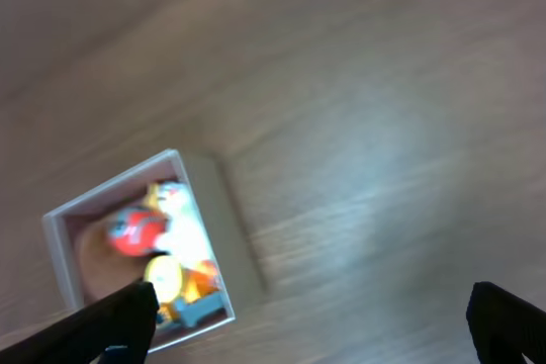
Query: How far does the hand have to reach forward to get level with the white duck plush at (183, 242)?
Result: 23.7 cm
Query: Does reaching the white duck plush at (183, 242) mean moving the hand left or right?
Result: Left
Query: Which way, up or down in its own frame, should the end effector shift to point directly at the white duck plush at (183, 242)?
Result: Down
